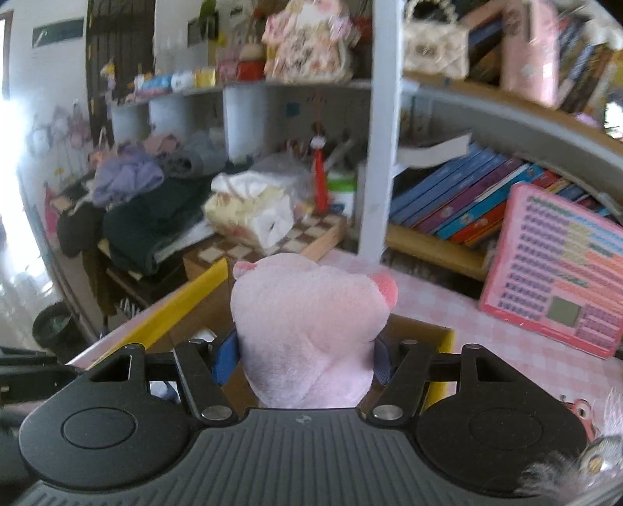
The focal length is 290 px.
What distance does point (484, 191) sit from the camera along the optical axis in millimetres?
418

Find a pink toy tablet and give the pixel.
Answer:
[557, 273]

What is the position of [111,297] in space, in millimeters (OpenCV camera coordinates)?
(-454, 92, 591)

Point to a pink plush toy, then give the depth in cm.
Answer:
(308, 327), 10.6 cm

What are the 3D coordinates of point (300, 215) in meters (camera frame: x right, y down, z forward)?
(-0.001, -0.080, 0.530)

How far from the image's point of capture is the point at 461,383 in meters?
0.06

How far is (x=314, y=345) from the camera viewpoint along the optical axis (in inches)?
4.07

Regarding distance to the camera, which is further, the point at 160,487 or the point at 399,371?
the point at 399,371

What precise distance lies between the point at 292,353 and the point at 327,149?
585mm

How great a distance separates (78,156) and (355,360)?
255.2 cm

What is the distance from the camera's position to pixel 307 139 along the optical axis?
0.79 metres

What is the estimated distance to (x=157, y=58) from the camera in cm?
99.7

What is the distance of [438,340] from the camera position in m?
0.22

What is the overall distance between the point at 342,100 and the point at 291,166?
0.29 m

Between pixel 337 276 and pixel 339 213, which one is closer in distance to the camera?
pixel 337 276

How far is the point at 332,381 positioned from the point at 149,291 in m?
0.41

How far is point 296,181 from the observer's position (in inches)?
21.61

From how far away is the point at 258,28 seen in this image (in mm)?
613

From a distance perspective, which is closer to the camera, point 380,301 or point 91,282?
point 380,301
